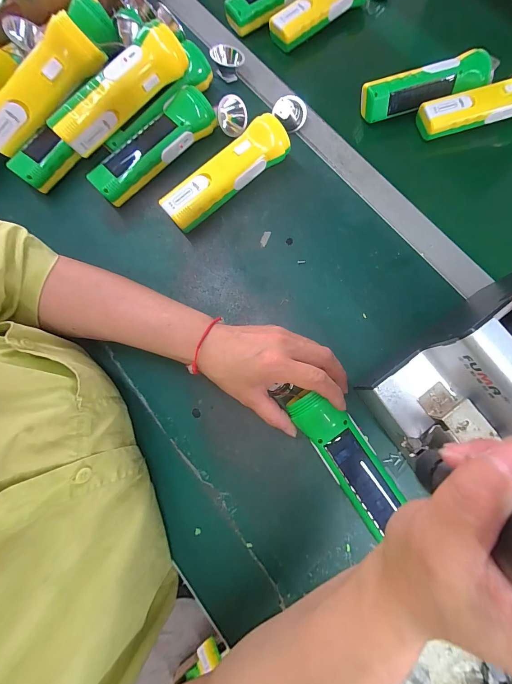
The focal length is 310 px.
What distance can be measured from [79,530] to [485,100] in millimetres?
584

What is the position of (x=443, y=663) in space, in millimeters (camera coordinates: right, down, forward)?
(164, 269, 277)

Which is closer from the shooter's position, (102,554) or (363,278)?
(102,554)

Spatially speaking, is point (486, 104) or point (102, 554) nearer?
point (102, 554)

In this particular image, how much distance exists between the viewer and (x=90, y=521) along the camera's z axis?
0.241m

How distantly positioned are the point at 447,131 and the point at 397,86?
0.085 meters

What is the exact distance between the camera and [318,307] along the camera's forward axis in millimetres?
332

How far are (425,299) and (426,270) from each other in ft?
0.118

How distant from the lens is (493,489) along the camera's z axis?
10.3cm

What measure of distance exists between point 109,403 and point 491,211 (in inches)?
36.56

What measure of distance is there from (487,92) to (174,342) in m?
0.477

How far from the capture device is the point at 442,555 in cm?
11.3

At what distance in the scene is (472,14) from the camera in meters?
0.438

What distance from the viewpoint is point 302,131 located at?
363 mm

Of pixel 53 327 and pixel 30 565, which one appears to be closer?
pixel 30 565

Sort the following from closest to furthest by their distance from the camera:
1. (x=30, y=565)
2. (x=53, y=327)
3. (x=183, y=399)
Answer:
(x=30, y=565), (x=53, y=327), (x=183, y=399)

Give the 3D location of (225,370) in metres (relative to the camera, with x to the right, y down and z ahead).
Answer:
(-0.022, 0.019, 0.270)

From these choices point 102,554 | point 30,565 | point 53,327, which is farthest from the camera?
point 53,327

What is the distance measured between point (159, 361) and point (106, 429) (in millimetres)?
94

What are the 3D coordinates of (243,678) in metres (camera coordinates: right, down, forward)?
(-0.003, 0.197, 0.213)

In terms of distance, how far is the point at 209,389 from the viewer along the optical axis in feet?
1.111

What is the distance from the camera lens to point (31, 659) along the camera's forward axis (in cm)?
19.2

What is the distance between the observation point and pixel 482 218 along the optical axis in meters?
0.711
